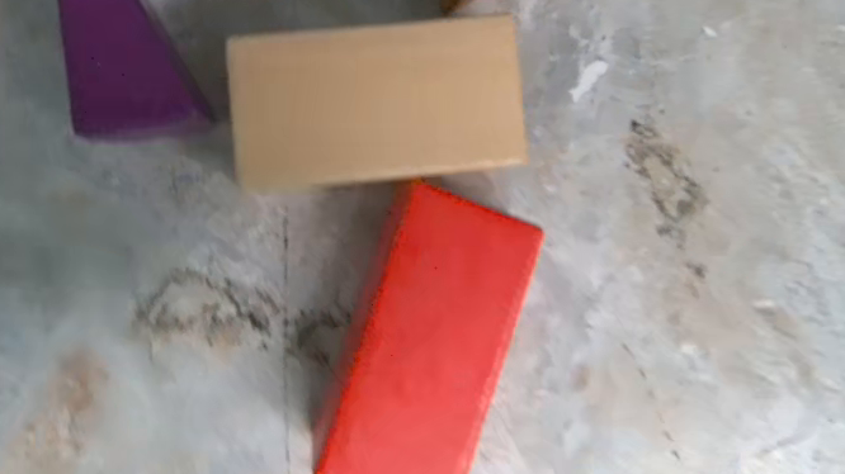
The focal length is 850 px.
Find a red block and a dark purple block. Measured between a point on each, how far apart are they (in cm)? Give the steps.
Red block: pixel (459, 259), depth ≈ 17.5 cm
Dark purple block: pixel (130, 85), depth ≈ 16.7 cm
Difference across the image ≈ 7.3 cm
Depth difference = 17.5 − 16.7 = 0.8 cm
Total distance = √(difference across the image² + depth difference²) = √(7.3² + 0.8²) = 7.3 cm
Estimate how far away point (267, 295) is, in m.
0.196
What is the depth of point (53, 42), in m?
0.196
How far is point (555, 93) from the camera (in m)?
0.202
